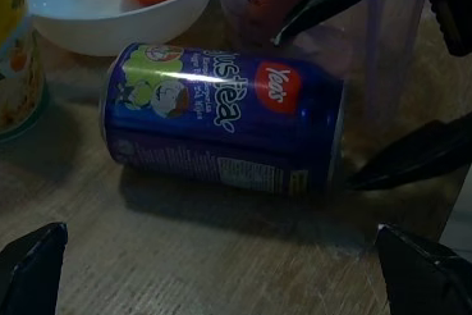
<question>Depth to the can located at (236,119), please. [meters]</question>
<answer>Close to 0.237 meters.</answer>
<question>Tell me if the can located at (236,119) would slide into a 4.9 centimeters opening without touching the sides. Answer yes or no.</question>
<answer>no</answer>
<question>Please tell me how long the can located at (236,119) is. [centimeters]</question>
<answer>Around 11.6 centimeters long.</answer>
